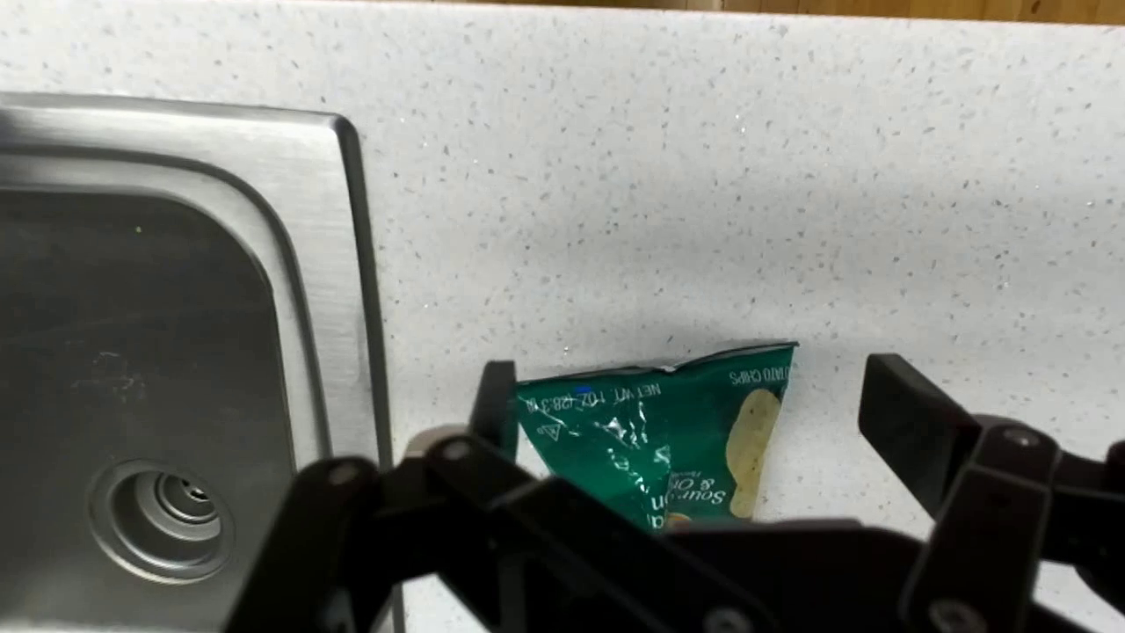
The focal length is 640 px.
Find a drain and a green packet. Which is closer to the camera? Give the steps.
Drain: at (162, 521), depth: about 53.0 cm
Green packet: at (650, 433), depth: about 25.7 cm
Compare the depths: 25.7 < 53.0
Closer: green packet
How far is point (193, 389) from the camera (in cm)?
45.4
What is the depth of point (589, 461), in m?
0.26
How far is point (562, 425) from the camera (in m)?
0.26
